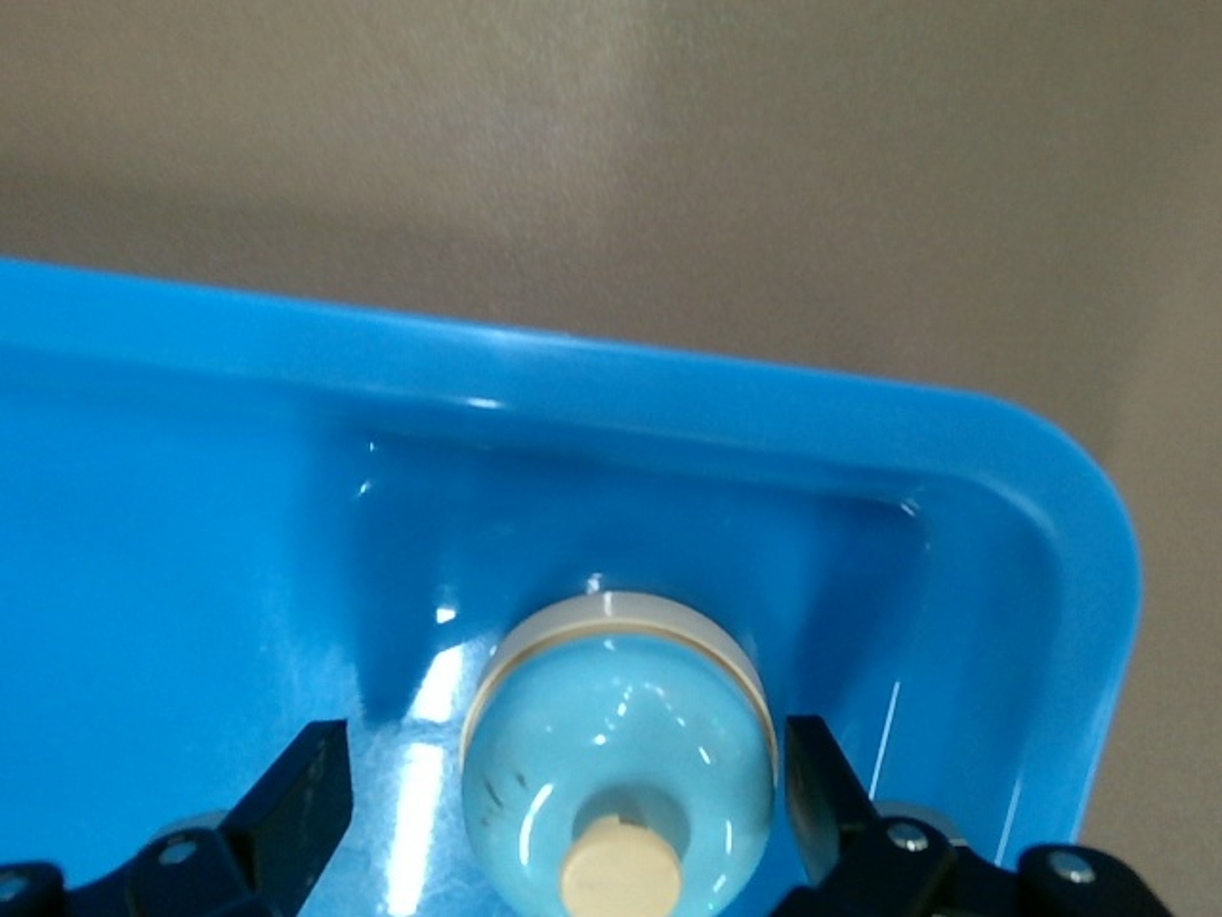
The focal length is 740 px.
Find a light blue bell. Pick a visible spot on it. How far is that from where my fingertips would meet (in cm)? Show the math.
Where the fingertips would meet: pixel (566, 730), depth ~ 16.4 cm
Light blue bell: pixel (621, 736), depth ~ 12.0 cm
Ahead = object depth - fingertip depth = 12.0 - 16.4 = -4.4 cm
Right of the fingertips ~ 1.2 cm
Down from the fingertips ~ -1.5 cm
Straight-line distance = sqrt(ahead**2 + right**2 + down**2) = sqrt((-4.4)**2 + 1.2**2 + (-1.5)**2) = 4.8 cm
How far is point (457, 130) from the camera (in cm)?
14.0
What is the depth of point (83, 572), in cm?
15.6
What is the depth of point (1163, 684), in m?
0.160
